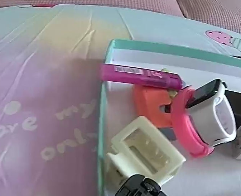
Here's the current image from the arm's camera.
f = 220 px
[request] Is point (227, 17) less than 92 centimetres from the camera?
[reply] yes
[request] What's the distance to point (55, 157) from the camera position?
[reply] Along the camera's viewing axis, point (55, 157) is 18.0 centimetres out.
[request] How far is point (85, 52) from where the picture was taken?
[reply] The distance from the camera to point (85, 52) comes out to 27.8 centimetres.
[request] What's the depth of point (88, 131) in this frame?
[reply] The camera is separated from point (88, 131) by 20.1 centimetres.
